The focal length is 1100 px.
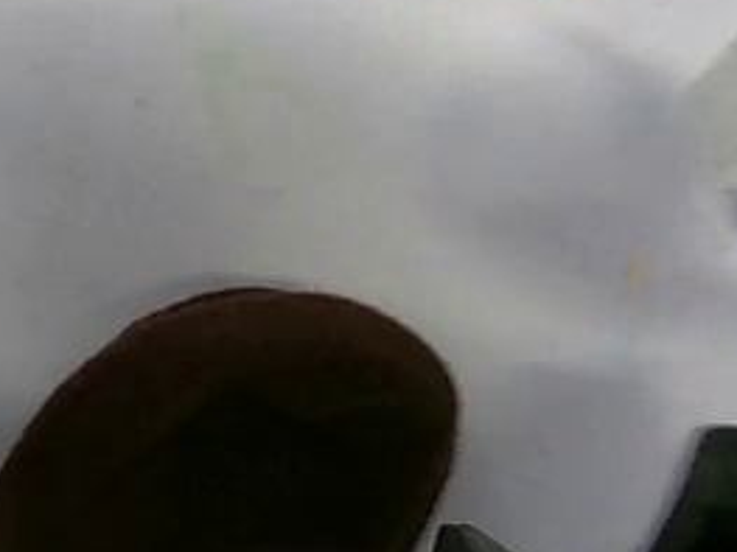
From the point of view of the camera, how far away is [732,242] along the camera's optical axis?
0.228 meters

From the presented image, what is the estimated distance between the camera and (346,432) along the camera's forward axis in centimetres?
18.2

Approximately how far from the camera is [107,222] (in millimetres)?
168

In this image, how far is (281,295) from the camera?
0.176 m

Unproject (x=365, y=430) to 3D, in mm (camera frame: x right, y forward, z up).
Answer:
(-1, 183, -26)

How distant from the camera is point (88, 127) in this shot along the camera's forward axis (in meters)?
0.164

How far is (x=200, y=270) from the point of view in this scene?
17.7 cm

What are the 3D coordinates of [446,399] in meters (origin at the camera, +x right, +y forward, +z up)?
(0.013, 0.189, -0.021)

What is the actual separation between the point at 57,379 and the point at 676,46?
0.410 feet

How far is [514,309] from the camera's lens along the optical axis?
0.208m

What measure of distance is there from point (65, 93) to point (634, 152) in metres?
0.106

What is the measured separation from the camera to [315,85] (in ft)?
0.590

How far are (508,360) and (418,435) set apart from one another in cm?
3.0

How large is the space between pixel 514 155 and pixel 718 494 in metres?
0.077

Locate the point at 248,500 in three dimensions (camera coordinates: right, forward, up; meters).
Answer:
(-0.020, 0.180, -0.037)

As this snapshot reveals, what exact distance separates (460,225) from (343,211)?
0.077ft

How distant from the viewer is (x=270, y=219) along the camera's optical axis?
18.1cm
